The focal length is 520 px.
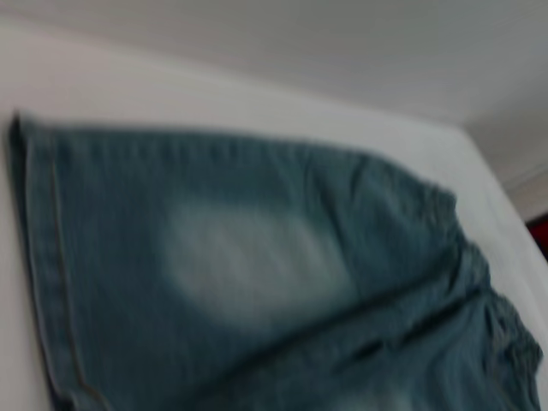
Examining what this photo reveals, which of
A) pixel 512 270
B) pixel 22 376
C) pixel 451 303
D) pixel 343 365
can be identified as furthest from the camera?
pixel 512 270

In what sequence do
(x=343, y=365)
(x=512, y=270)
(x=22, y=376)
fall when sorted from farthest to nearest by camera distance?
(x=512, y=270), (x=343, y=365), (x=22, y=376)

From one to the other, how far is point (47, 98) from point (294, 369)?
9.24 inches

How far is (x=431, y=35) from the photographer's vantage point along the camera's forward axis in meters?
0.531

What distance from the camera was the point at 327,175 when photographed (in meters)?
0.503

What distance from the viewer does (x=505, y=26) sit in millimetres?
571

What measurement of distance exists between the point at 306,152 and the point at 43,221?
27.6 centimetres

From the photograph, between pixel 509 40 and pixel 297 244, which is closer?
pixel 297 244

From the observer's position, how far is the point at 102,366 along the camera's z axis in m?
0.259

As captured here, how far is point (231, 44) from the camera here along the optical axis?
43.4 cm

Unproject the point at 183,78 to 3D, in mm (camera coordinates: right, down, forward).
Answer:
(-71, -110, 443)

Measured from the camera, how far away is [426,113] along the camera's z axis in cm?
72.5

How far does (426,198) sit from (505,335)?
170mm

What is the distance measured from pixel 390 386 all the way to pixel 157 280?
0.650ft

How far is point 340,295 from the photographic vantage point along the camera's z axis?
41.7 cm

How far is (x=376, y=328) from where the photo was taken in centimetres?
40.5

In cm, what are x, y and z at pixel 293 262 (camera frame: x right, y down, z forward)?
(1.9, 4.2, 40.2)

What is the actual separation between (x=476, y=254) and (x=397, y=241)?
5.17 inches

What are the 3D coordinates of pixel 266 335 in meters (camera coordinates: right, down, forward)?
(-0.001, 0.084, 0.342)

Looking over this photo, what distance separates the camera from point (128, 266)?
11.82 inches

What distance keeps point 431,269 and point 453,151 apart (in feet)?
1.126

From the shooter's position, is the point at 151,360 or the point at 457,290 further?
the point at 457,290

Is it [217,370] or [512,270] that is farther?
[512,270]
